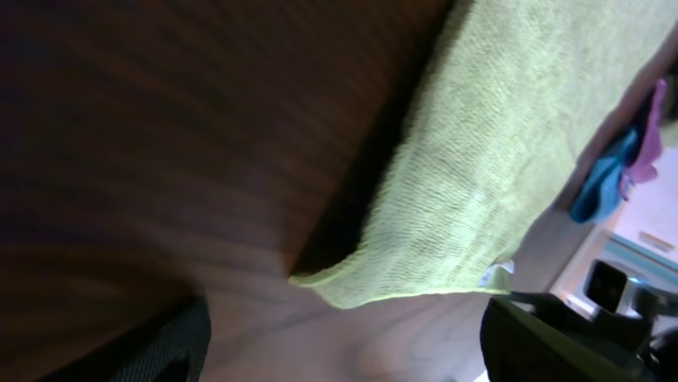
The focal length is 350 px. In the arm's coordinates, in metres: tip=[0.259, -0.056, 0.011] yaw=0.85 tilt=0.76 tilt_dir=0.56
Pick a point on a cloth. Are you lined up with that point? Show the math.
Cloth: at (537, 59)
Spot straight below the gripper: (283, 258)
Offset right in the image ≈ 0.137 m
Offset up in the image ≈ 0.038 m
Image right, in the arm's axes = (cos(yaw), sin(yaw)) = (cos(0.85), sin(0.85)) = (0.660, 0.751)
Image up, in the arm's axes = (-sin(yaw), cos(yaw)) = (-0.751, 0.660)
Move = offset right × image right + offset up × image up = 0.137 × (0.660, 0.751) + 0.038 × (-0.751, 0.660) = (0.062, 0.128) m
New position = tip + move = (0.259, -0.056) + (0.062, 0.128) = (0.321, 0.072) m
Length of the move = √(0.062² + 0.128²) = 0.142 m
Lined up (within 0.02 m)? 0.142 ≥ 0.02, so no
